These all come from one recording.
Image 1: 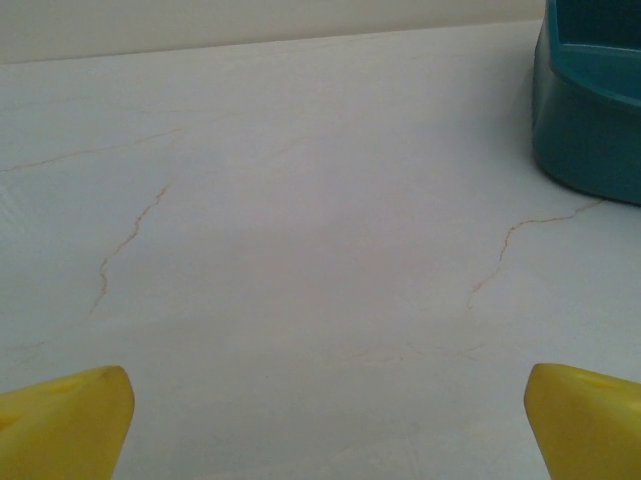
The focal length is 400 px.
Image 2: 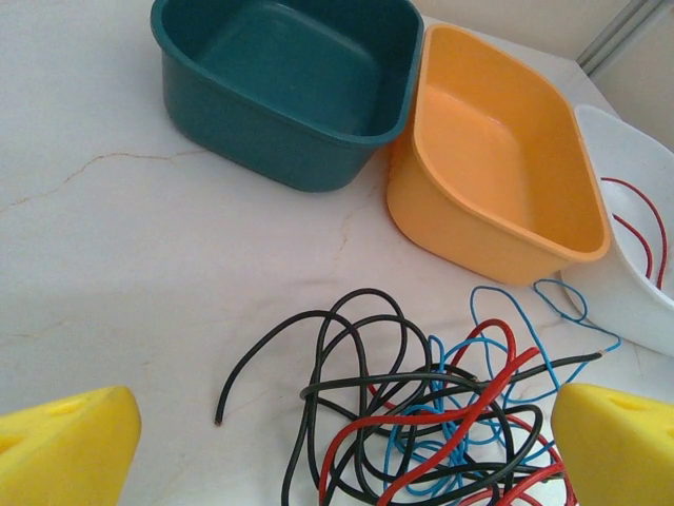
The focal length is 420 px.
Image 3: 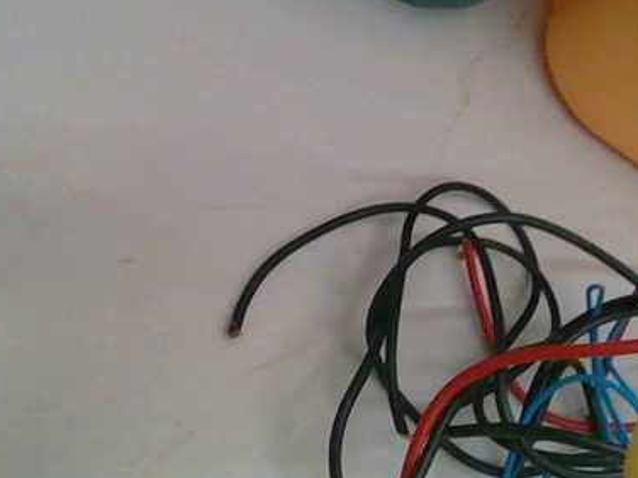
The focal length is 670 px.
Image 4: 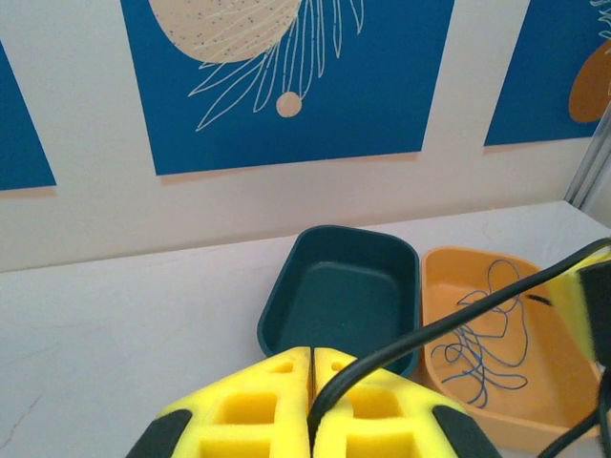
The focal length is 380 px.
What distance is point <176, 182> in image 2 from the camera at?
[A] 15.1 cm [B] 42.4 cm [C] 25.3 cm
[C] 25.3 cm
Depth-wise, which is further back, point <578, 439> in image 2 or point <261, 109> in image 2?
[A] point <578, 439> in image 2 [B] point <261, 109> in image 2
[B] point <261, 109> in image 2
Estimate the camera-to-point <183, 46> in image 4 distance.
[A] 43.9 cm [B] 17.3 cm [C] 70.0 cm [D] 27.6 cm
[A] 43.9 cm
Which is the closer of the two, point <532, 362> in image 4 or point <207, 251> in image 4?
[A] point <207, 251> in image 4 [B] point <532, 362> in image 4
[B] point <532, 362> in image 4
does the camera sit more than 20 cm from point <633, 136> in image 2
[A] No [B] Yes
[B] Yes
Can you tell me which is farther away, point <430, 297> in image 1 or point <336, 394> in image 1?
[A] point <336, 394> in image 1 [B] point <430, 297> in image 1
[B] point <430, 297> in image 1
